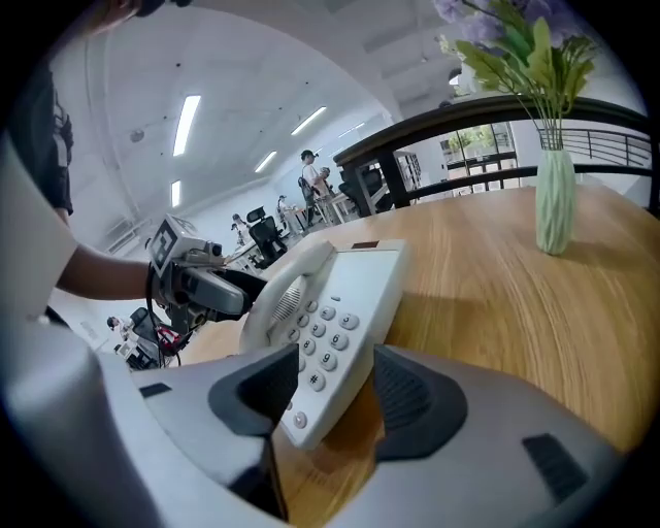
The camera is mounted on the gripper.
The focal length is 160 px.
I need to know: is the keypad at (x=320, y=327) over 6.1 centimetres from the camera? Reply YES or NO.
YES
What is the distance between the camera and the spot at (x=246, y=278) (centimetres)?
approx. 22 centimetres
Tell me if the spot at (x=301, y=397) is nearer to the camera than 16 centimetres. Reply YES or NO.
YES
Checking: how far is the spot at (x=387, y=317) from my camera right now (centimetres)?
approx. 13 centimetres
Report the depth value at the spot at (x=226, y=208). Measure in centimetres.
approx. 450 centimetres
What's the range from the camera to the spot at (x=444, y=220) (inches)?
approx. 11 inches
